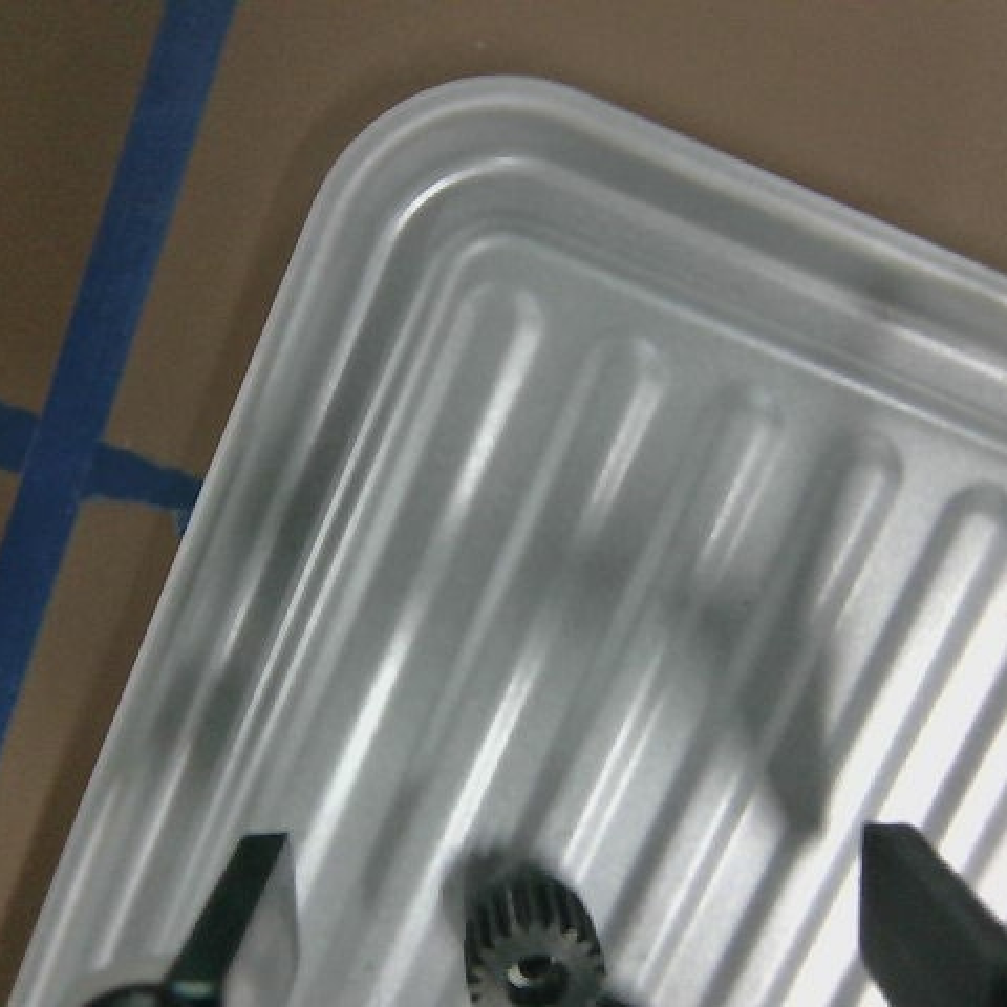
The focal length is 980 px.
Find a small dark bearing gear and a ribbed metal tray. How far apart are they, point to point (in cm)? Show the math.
Small dark bearing gear: at (525, 957), depth ≈ 15.0 cm
Ribbed metal tray: at (663, 483), depth ≈ 15.2 cm
Difference in the image plane ≈ 7.6 cm
Depth difference = 15.2 - 15.0 = 0.2 cm
Distance = √(difference in the image plane² + depth difference²) = √(7.6² + 0.2²) = 7.6 cm
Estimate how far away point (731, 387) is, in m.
0.15
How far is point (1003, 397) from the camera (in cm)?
15.0
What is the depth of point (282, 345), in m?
0.14
